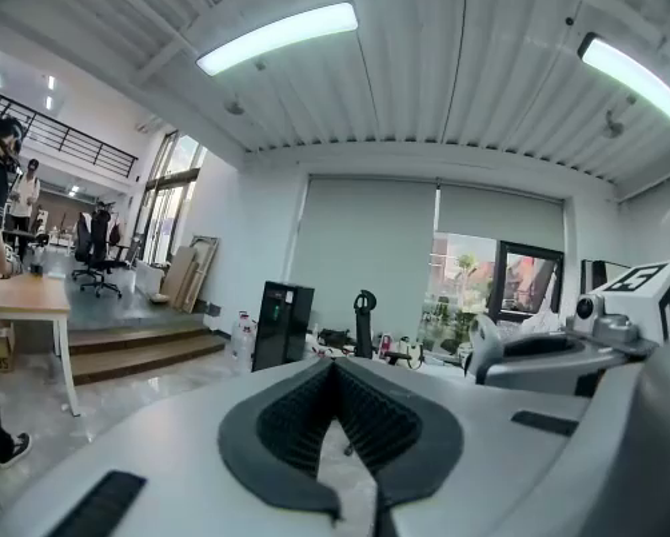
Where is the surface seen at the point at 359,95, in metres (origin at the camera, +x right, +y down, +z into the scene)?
(0.239, -1.606, 1.501)

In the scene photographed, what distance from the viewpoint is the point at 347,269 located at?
247.5 cm

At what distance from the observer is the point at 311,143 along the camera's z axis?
2.415m

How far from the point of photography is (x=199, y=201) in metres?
3.132

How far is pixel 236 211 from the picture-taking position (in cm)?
283.6

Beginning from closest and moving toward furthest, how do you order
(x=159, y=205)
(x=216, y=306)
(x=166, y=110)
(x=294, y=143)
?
(x=166, y=110), (x=294, y=143), (x=216, y=306), (x=159, y=205)

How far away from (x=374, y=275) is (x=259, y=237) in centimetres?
163.9

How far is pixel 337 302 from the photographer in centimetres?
247.3

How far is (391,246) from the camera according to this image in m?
2.355

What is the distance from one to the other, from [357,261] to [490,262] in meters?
1.632

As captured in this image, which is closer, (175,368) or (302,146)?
(175,368)

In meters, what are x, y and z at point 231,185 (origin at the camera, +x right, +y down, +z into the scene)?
(-1.702, -1.366, 2.925)

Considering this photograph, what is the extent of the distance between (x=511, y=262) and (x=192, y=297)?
431.3cm

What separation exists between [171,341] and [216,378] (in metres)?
0.797

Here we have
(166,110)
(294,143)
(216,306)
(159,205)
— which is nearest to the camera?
(166,110)

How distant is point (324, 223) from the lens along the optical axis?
2.603 metres

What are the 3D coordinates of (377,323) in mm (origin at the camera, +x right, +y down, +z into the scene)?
(498, 660, 2325)

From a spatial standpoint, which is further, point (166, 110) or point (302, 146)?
point (302, 146)

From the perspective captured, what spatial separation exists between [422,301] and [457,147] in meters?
1.836

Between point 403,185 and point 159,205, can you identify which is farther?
point 159,205

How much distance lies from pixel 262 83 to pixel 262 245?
1.921 metres

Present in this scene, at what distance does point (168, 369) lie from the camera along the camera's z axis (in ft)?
5.101

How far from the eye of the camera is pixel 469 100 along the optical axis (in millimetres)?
1251
